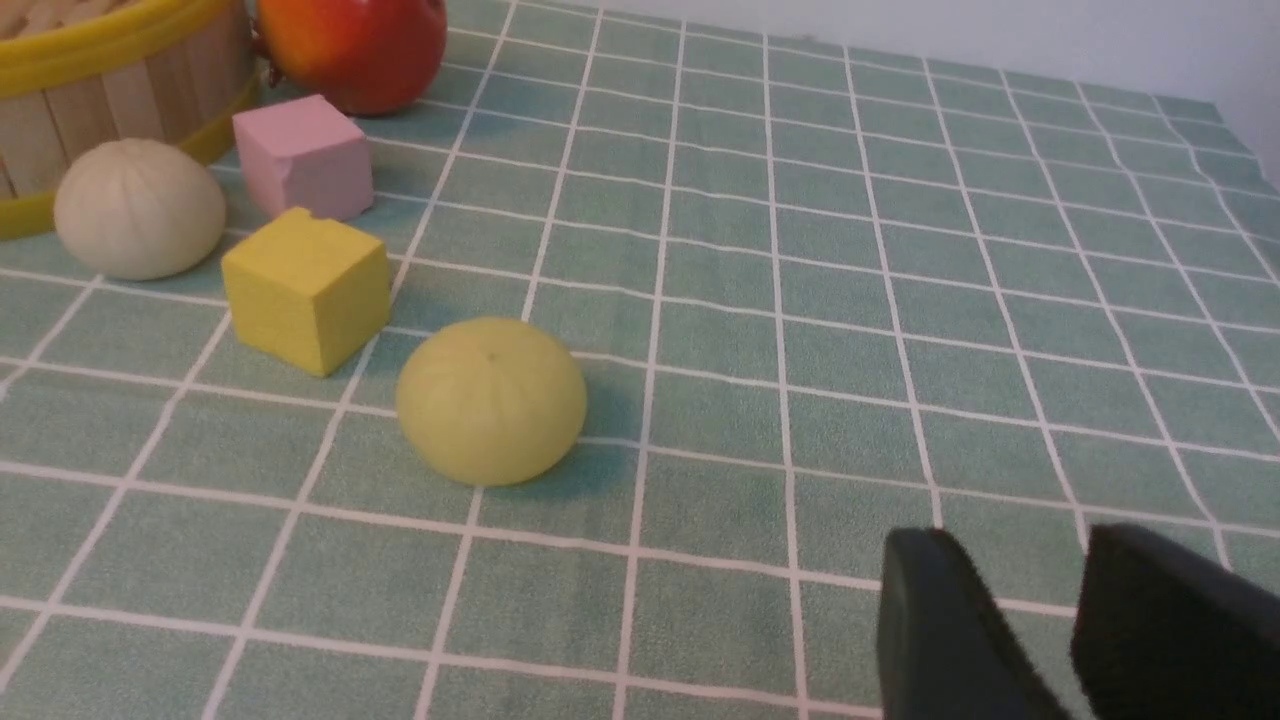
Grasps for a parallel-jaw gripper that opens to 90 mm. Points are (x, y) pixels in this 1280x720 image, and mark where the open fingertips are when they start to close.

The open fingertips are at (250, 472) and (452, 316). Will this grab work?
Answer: No

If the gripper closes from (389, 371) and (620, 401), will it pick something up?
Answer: Yes

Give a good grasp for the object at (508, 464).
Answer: [[361, 421], [617, 424]]

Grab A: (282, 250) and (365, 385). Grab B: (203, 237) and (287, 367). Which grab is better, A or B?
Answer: A

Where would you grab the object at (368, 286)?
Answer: [[247, 377], [424, 285]]

